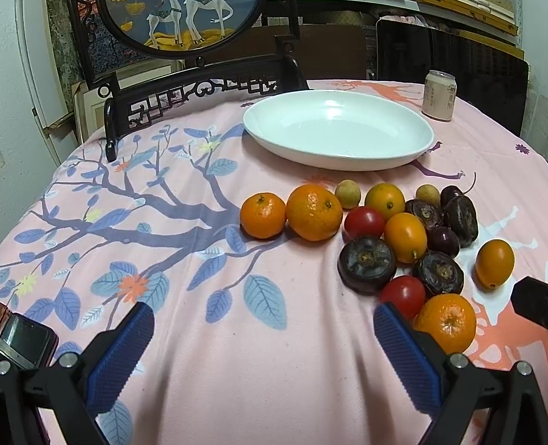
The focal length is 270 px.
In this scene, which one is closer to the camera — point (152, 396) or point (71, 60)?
point (152, 396)

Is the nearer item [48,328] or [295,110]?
[48,328]

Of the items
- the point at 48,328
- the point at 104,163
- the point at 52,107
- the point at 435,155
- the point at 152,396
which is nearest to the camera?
the point at 152,396

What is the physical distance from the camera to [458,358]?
6.4 centimetres

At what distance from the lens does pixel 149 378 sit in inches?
5.24

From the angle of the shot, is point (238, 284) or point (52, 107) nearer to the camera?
point (238, 284)

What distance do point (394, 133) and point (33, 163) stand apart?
140.0 cm

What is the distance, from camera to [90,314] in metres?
0.167

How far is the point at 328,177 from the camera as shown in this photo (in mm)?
279

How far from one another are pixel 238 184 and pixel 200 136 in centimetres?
15.7

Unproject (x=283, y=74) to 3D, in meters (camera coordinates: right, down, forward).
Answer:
(0.021, -0.295, 0.484)

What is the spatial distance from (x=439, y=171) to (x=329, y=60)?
0.983m

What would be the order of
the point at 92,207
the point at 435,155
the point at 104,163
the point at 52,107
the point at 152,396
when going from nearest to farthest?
1. the point at 152,396
2. the point at 92,207
3. the point at 435,155
4. the point at 104,163
5. the point at 52,107

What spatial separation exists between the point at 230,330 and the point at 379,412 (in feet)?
0.343

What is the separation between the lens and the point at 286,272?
193 mm

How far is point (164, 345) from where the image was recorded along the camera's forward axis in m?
0.151

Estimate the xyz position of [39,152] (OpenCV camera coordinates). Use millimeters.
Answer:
(-1120, -346, 901)

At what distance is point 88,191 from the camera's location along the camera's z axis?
0.307 meters

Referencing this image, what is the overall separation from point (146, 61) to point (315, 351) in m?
1.335

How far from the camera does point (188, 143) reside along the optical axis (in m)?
0.363

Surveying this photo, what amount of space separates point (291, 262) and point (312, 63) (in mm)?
1123

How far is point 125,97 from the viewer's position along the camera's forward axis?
38.4 cm

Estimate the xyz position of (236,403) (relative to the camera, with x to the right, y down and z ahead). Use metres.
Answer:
(-0.020, 0.100, 0.124)
